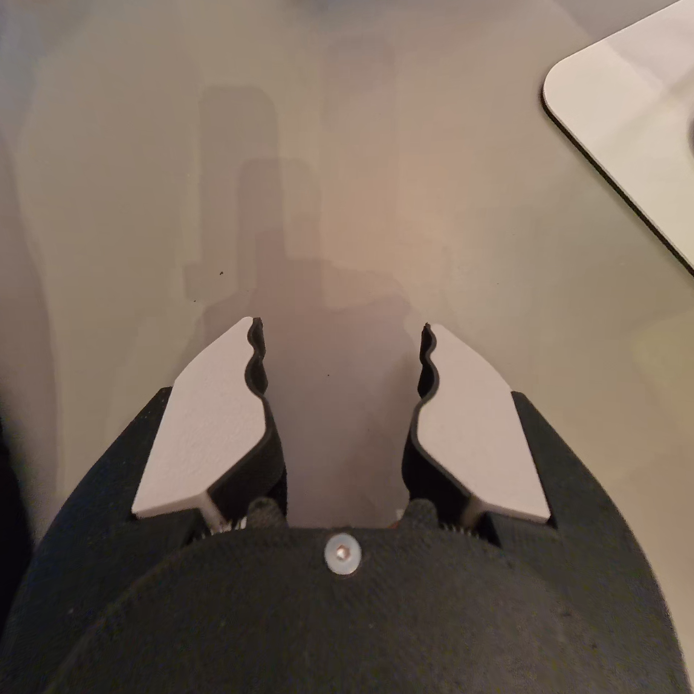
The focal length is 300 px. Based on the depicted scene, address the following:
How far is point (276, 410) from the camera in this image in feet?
0.525

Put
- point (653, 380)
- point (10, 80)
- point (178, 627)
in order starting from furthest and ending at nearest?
point (10, 80), point (653, 380), point (178, 627)

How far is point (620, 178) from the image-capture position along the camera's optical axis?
17.6 cm

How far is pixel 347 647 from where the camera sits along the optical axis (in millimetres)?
40

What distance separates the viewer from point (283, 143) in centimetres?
19.6

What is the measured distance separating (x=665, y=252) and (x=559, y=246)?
0.055 m

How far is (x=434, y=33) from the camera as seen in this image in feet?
0.686

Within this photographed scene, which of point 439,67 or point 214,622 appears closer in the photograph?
point 214,622

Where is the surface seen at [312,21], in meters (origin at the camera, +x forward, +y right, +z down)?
(0.217, -0.025, -0.234)

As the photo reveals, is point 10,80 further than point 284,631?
Yes

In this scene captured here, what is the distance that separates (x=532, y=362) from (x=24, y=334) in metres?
0.287

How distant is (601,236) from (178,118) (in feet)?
0.904

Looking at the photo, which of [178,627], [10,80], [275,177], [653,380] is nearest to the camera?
[178,627]

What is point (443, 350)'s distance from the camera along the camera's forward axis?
106mm

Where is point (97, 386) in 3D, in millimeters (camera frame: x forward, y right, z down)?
(166, -139, 22)

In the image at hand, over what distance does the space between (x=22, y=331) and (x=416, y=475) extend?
0.235 meters

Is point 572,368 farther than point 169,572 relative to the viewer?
Yes

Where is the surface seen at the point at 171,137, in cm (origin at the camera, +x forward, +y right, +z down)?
(20.1, -11.8, -14.1)

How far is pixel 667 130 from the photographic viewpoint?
0.593 ft

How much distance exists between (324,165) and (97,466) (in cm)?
19.3

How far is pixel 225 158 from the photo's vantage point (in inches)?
7.69

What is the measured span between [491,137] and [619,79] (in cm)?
8.6

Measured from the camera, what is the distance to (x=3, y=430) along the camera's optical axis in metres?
0.163
